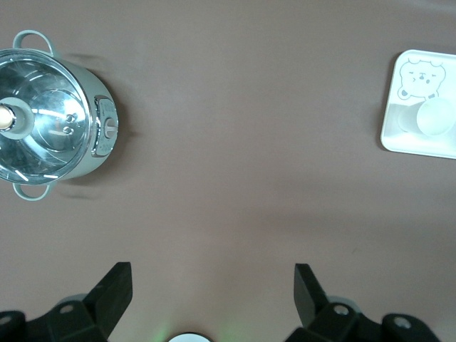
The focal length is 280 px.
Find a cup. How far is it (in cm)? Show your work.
Position in the image: (436, 117)
Edges: (426, 101), (426, 135)
Apparent span = 135 - 101 = 34 px
Physical span ≈ 6.5 cm
Distance from the camera = focal length × physical span / apparent span = 280 × 6.5 / 34 = 53.5 cm
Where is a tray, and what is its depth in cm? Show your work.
Position in the image: (399, 139)
Edges: (417, 154), (429, 52)
Apparent span = √((429 - 417)² + (154 - 52)²) = 103 px
Physical span ≈ 22.3 cm
Distance from the camera = focal length × physical span / apparent span = 280 × 22.3 / 103 = 60.6 cm
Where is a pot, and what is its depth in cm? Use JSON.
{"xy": [50, 125], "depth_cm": 57.5}
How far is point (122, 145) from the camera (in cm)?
63.5
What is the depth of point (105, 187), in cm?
64.9
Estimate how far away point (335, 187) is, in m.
0.65
